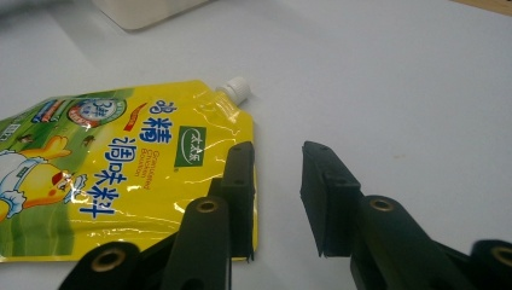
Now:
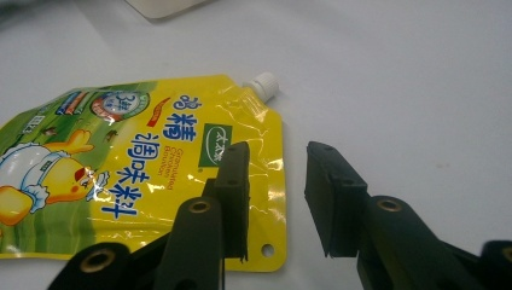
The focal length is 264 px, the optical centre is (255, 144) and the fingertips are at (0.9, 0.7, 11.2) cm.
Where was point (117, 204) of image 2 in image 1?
[95, 205]
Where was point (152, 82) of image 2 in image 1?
[129, 89]
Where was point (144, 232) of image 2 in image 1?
[122, 230]
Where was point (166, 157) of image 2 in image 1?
[142, 159]
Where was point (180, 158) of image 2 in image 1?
[156, 160]
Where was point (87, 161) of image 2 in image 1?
[64, 165]
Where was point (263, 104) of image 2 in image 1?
[236, 106]
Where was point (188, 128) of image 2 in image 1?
[164, 131]
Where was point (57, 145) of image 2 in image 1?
[33, 152]
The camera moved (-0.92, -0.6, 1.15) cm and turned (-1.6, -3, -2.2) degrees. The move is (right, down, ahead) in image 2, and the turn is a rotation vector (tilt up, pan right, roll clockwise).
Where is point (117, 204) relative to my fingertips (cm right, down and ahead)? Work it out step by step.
Match in image 1: (95, 205)
Lens distortion: small
With the camera's turn undone = (95, 205) rotated by (1.6, 3, 2.2) degrees = (112, 190)
Parallax in y = 190 - 204 = -14 px
Pixels from centre = 190 - 144 = 46 px
Depth = (focal length · move down - pixels from centre · move ahead) / parallax = (264 · (-0.6) - 46 · 1.15) / (-14) = (-158.4 - 52.9) / (-14) = -211.3 / (-14) = 15.1 cm
Right of the camera = (x - centre x) · depth / focal length = (117 - 255) · 15.1 / 264 = -7.9 cm
Down from the camera = (y - centre y) · depth / focal length = (204 - 144) · 15.1 / 264 = 3.4 cm
From the fingertips = (right, down, depth) - fingertips = (-7.9, 3.4, 15.1) - (0.9, 0.7, 11.2) = (-8.8, 2.7, 3.9) cm
Between the fingers? no
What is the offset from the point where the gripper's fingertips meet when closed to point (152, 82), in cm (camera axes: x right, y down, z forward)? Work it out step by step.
Match in image 1: (129, 89)
Lens distortion: small
With the camera's turn undone = (129, 89) rotated by (1.6, 3, 2.2) degrees = (147, 78)
Parallax in x = 147 - 152 = -5 px, too small to triangulate
Depth ≈ 22.4 cm
Right of the camera = (x - centre x) · depth / focal length = (152 - 255) · 22.4 / 264 = -8.7 cm
Down from the camera = (y - centre y) · depth / focal length = (82 - 144) · 22.4 / 264 = -5.3 cm
From the fingertips = (right, down, depth) - fingertips = (-8.7, -5.3, 22.4) - (0.9, 0.7, 11.2) = (-9.6, -6.0, 11.2) cm
Between the fingers? no
